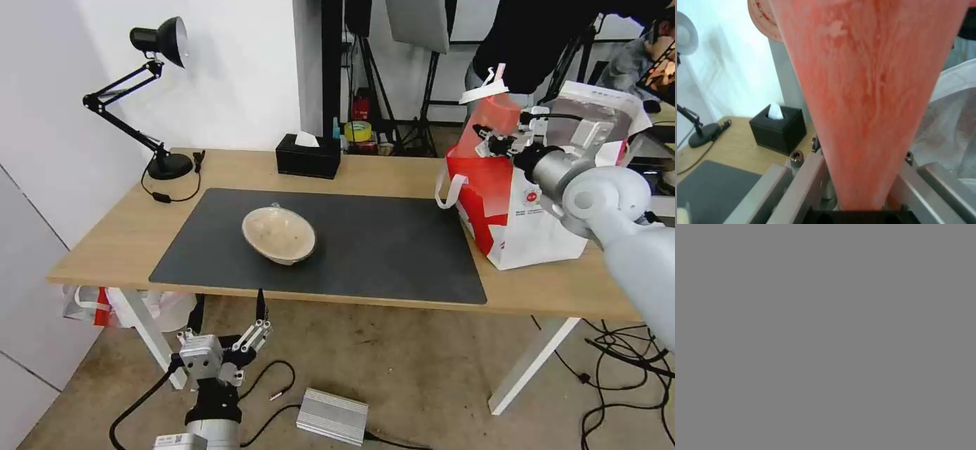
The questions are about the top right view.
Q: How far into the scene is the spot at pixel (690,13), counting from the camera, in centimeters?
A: It's 77.4 centimeters away.
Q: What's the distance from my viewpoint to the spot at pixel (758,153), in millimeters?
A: Its depth is about 636 millimeters.
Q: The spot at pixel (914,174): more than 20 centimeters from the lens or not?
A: no
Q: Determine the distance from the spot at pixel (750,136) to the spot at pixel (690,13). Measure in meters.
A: They're about 0.573 meters apart.
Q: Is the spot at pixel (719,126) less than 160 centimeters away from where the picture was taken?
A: yes
